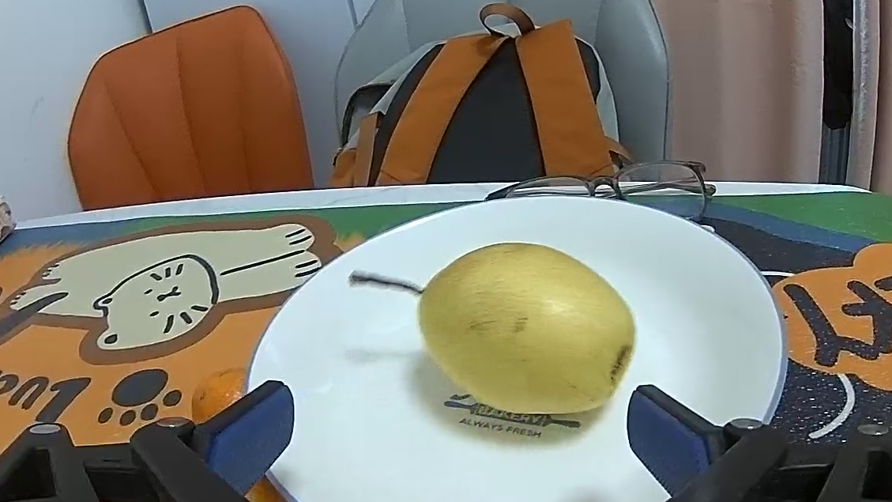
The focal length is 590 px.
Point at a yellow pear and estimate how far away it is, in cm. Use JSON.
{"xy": [521, 324], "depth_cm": 19.0}
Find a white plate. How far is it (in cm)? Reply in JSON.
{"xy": [389, 466], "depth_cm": 20.5}
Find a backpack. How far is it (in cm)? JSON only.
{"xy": [490, 106], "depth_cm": 65.1}
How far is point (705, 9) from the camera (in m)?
1.217
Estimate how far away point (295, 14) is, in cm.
101.0
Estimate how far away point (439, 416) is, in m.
0.229
